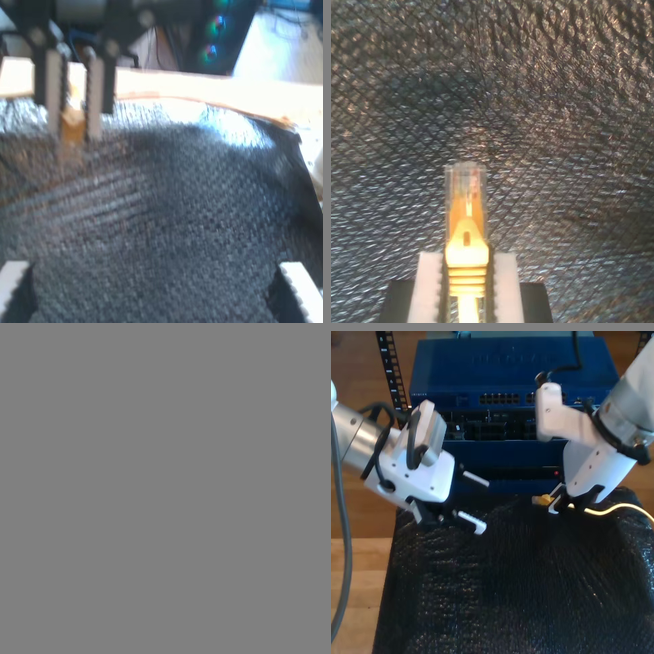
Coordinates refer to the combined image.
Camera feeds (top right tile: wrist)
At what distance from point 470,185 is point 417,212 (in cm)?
24.1

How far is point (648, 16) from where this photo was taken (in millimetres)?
378

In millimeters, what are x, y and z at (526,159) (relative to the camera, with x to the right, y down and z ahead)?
(26, -2, 371)

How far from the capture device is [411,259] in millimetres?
359

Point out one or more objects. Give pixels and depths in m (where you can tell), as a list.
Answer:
- mat [335,95]: 0.357 m
- clear plug [466,192]

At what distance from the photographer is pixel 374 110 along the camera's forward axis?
1.180 feet

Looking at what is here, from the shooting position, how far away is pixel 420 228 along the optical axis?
361mm

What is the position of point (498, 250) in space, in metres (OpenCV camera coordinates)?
(0.004, 0.069, 0.366)

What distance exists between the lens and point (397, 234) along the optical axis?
359 millimetres

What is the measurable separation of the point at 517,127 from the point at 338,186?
145mm

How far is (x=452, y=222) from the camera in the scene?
4.98 inches

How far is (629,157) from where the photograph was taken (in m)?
0.378

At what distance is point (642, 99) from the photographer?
379 millimetres

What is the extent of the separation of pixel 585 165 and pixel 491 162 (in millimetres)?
75

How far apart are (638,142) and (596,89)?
0.054m
